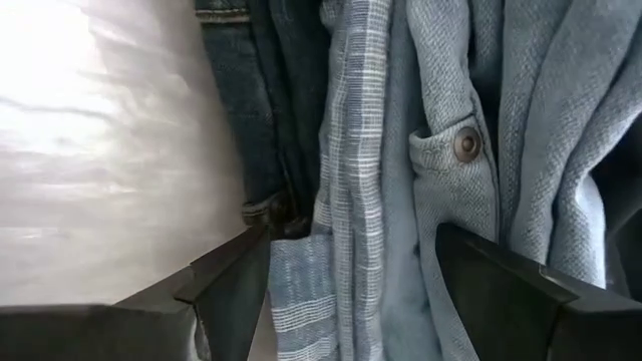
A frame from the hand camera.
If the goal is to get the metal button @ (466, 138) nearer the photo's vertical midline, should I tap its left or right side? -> right
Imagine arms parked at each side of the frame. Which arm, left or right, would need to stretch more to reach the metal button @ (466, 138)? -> left
